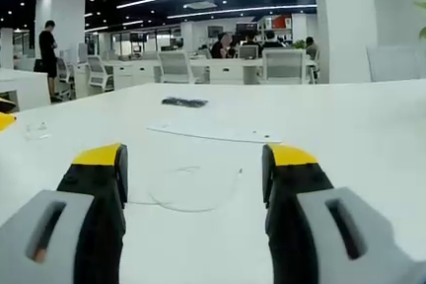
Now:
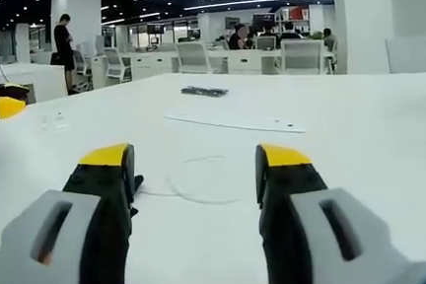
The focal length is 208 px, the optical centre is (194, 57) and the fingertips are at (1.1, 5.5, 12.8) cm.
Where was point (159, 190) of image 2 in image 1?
[140, 199]
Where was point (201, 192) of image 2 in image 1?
[181, 201]
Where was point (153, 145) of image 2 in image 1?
[135, 155]
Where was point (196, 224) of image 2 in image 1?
[177, 230]
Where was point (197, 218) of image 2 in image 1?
[178, 225]
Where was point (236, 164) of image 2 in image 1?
[216, 174]
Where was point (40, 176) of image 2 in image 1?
[28, 184]
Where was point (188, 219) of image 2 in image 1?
[169, 226]
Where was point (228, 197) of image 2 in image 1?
[207, 205]
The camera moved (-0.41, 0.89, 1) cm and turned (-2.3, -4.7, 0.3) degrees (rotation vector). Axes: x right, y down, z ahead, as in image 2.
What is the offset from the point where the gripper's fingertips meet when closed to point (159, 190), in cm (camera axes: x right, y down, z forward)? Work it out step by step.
In image 1: (140, 199)
Lens distortion: too large to triangulate
Depth ≈ 19.9 cm
Right of the camera ≈ -4.0 cm
Down from the camera ≈ 15.2 cm
From the fingertips = (right, down, depth) - fingertips = (-4.0, 15.2, 19.9) - (1.1, 5.5, 12.8) = (-5.1, 9.7, 7.1) cm
Between the fingers? no
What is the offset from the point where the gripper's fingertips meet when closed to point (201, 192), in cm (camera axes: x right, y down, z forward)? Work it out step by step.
In image 1: (181, 201)
Lens distortion: too large to triangulate
Depth ≈ 19.5 cm
Right of the camera ≈ 0.8 cm
Down from the camera ≈ 15.0 cm
From the fingertips = (right, down, depth) - fingertips = (0.8, 15.0, 19.5) - (1.1, 5.5, 12.8) = (-0.3, 9.5, 6.7) cm
Between the fingers? no
